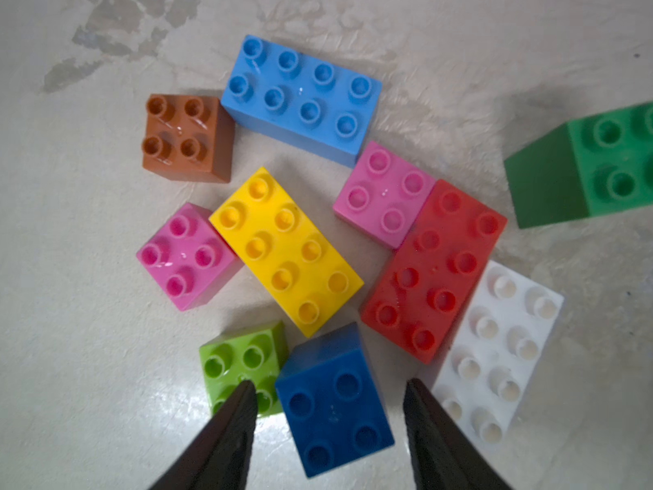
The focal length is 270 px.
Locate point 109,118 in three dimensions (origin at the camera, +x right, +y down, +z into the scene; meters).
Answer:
(-0.115, -0.062, 0.146)

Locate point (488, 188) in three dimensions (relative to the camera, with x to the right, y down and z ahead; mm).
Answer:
(77, -25, 130)

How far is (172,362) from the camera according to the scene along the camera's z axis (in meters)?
0.138

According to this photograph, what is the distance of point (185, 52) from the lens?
0.476 feet

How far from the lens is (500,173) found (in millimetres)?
130

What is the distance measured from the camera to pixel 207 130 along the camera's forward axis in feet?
0.401

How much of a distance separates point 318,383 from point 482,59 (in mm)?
156

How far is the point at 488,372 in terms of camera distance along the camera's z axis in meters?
0.110

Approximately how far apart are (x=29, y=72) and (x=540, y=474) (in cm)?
32.0

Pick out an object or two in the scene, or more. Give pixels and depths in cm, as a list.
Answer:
- brown brick [187, 136]: 11.8 cm
- dark blue square brick [332, 403]: 9.1 cm
- dark green brick [595, 165]: 9.0 cm

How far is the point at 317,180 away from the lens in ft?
0.449

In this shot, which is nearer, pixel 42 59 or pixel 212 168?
pixel 212 168

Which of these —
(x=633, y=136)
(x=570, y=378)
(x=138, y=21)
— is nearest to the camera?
(x=633, y=136)

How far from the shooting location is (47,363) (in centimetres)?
14.2

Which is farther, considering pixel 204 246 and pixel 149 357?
pixel 149 357

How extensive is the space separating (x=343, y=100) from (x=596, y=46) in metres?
0.127

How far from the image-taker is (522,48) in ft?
0.433
